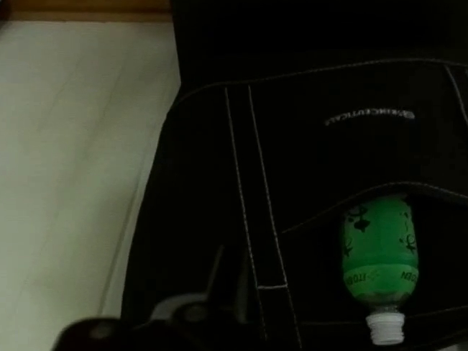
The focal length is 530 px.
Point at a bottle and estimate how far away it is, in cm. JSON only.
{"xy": [380, 251], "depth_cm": 42.7}
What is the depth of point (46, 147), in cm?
74.7
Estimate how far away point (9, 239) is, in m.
0.61
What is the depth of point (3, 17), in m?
1.09
